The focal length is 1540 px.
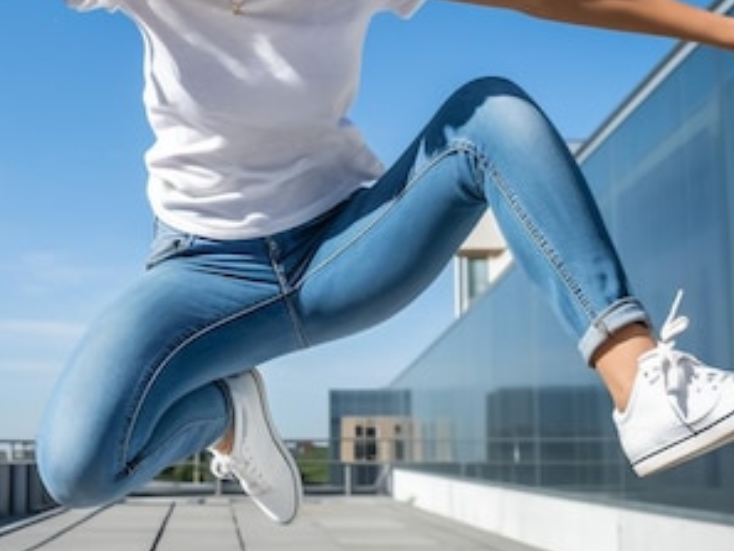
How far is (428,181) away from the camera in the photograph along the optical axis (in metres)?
3.01

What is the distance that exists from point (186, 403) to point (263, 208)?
0.57 metres

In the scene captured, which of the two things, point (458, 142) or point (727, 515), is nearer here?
point (458, 142)

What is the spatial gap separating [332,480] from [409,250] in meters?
26.7

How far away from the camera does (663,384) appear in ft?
9.06

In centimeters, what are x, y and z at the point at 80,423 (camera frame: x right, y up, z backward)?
(-60, -31, -322)

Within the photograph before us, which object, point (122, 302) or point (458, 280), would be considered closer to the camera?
point (122, 302)

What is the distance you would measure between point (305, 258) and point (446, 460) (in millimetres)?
17726

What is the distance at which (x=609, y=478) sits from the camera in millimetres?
10970

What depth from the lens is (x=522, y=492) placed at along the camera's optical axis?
48.3ft

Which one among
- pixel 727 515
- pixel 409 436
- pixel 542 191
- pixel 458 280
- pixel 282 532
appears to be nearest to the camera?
pixel 542 191

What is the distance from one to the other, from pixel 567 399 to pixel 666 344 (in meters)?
9.71

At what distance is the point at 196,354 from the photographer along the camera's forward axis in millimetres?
3318

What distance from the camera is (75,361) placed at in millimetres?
3268

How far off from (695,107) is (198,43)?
19.9 feet

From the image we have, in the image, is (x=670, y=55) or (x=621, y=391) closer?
(x=621, y=391)

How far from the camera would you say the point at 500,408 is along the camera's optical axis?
52.3 feet

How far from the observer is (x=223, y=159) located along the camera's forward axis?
333 cm

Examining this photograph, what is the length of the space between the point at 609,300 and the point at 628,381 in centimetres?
15

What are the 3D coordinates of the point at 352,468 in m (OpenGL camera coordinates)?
(-0.29, -3.63, -29.35)

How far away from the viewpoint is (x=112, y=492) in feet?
11.1

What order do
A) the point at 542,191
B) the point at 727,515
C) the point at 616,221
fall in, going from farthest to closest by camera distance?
the point at 616,221
the point at 727,515
the point at 542,191

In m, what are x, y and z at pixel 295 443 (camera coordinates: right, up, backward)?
(-1.27, -2.95, -27.18)
